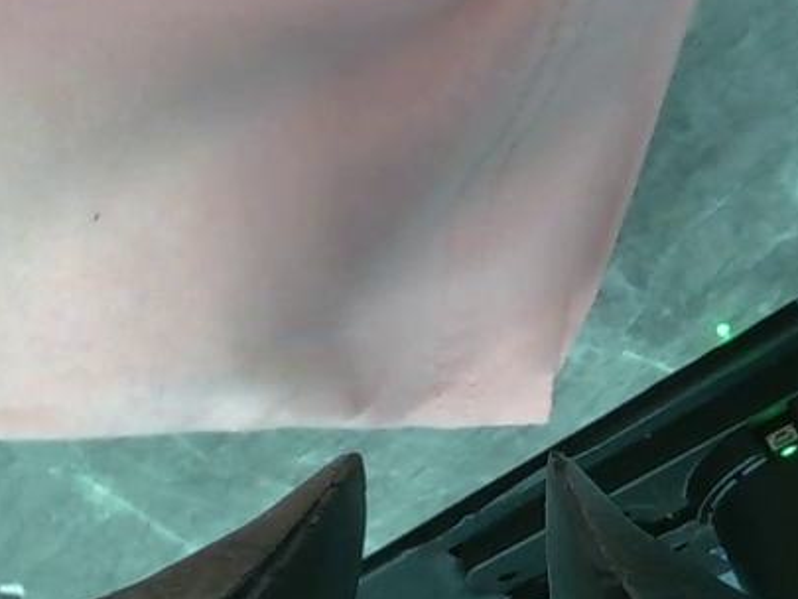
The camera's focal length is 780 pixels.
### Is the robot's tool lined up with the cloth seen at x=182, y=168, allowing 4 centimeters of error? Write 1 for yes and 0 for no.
0

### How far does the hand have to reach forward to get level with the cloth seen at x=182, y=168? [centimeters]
1.5 centimeters

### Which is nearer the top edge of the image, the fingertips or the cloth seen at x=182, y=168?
the cloth seen at x=182, y=168

